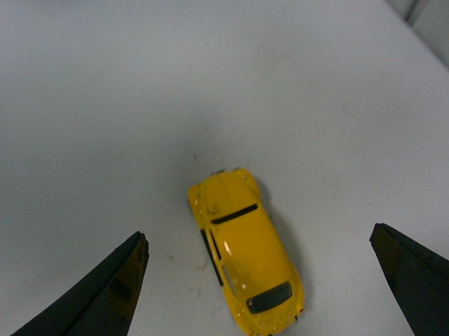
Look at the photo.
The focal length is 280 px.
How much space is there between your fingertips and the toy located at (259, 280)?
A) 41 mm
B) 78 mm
B) 78 mm
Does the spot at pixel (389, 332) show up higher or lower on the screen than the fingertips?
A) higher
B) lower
B) lower
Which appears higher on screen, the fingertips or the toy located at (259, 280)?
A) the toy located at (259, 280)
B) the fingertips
B) the fingertips
